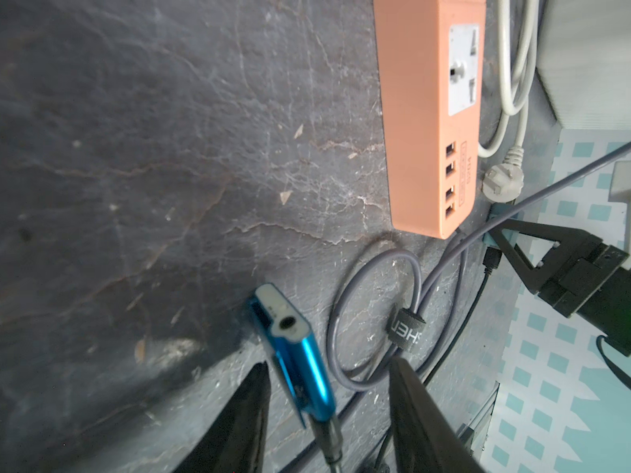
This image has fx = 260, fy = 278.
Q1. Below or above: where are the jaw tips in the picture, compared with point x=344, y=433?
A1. above

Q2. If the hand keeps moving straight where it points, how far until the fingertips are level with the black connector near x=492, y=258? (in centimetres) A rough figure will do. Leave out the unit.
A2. 20

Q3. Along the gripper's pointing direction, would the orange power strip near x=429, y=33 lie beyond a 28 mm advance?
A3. yep

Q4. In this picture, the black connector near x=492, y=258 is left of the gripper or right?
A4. right

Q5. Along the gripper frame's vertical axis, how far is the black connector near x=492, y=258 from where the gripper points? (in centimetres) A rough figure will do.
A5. down 8

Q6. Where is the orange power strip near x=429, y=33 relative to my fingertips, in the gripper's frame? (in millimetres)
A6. right 42, up 106 and forward 68

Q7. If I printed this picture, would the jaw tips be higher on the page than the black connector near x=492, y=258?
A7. nope

